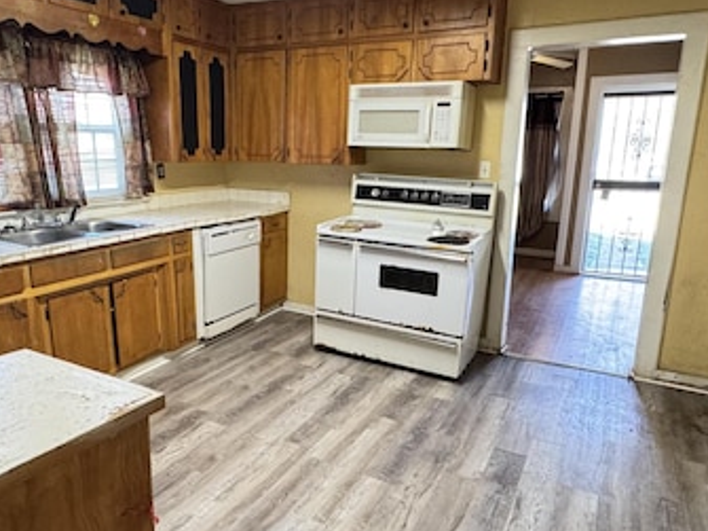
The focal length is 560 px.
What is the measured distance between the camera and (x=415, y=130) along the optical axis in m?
3.64

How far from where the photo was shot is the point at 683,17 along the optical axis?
3.22 metres

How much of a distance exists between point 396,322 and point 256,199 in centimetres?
177

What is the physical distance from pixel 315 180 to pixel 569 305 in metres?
2.50

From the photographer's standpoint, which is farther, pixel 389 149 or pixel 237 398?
pixel 389 149

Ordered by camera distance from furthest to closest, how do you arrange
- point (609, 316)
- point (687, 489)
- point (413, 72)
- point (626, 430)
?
1. point (609, 316)
2. point (413, 72)
3. point (626, 430)
4. point (687, 489)

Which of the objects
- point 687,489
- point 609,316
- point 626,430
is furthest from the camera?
point 609,316

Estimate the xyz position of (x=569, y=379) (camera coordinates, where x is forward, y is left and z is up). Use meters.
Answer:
(3.56, -1.29, -0.70)

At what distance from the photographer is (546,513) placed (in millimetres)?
2276

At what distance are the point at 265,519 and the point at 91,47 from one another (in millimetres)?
2917

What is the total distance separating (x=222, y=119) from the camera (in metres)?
4.20

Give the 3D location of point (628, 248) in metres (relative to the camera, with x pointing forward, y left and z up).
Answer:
(6.29, -2.86, 0.17)

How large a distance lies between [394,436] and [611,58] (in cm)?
487

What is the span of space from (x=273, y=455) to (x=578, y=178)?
4.99 metres

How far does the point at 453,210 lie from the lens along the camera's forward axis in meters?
3.82

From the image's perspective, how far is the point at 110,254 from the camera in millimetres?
2980

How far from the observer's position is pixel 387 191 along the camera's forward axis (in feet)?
13.2

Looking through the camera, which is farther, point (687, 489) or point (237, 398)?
point (237, 398)

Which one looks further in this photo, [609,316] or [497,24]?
[609,316]

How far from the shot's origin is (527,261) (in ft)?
22.3

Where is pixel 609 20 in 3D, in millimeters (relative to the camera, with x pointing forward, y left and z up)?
(3361, -1411, 1375)

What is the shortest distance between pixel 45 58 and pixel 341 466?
2.74 m

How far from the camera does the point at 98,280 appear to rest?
2926 millimetres
